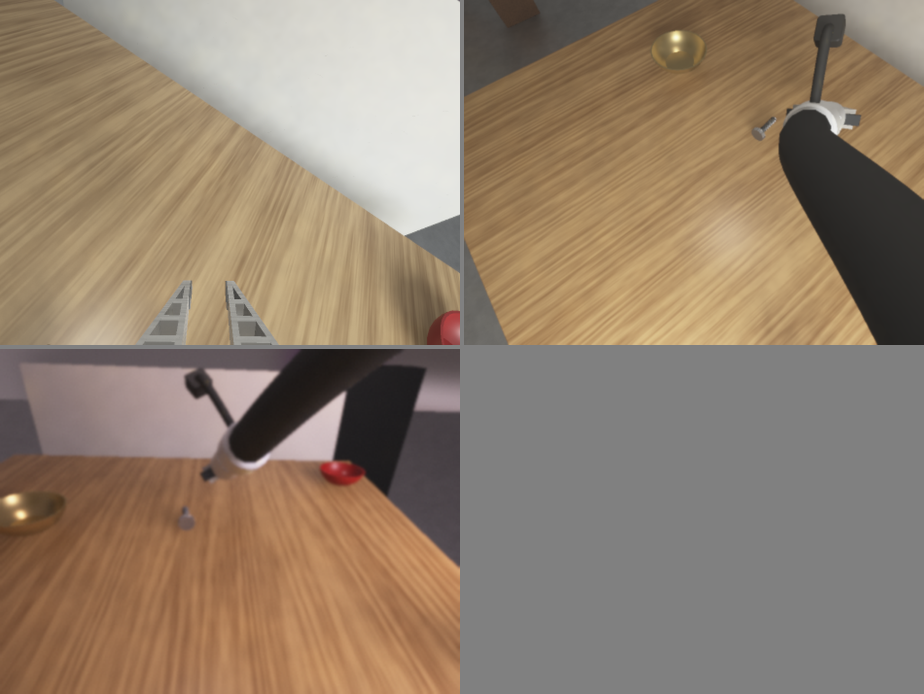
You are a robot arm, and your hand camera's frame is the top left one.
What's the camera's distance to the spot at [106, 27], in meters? Approx. 0.550m.
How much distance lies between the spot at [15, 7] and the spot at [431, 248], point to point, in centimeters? Approx. 198.7cm.
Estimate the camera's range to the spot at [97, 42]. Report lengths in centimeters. Approx. 35.4cm.
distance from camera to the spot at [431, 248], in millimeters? Approx. 1472mm.
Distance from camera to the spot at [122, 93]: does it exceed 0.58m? No.
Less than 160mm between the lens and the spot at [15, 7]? No.
